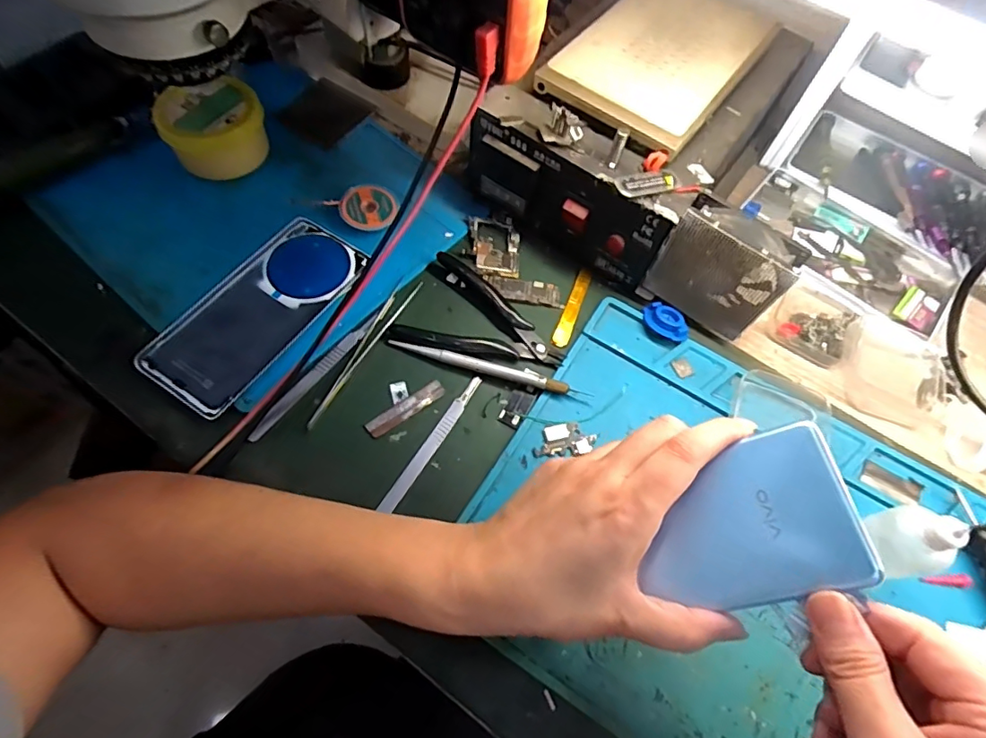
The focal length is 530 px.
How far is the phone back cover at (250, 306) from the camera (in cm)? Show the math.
Edge pixels: (172, 394), (332, 234)
Physical size parallel to the image plane ~ 16.2 cm
Apparent size = sqrt((332 - 172)**2 + (394 - 234)**2) = 226 px
Depth = focal length * physical size / apparent size = 530 * 16.2 / 226 = 38.0 cm
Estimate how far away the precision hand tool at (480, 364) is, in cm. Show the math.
Edge pixels: (388, 343), (570, 389)
Physical size parallel to the image plane ~ 13.3 cm
Apparent size = sqrt((570 - 388)**2 + (389 - 343)**2) = 188 px
Depth = focal length * physical size / apparent size = 530 * 13.3 / 188 = 37.5 cm
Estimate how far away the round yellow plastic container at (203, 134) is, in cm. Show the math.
Edge pixels: (151, 119), (264, 119)
Physical size parallel to the image plane ~ 9.1 cm
Apparent size = 264 - 151 = 113 px
Depth = focal length * physical size / apparent size = 530 * 9.1 / 113 = 42.7 cm
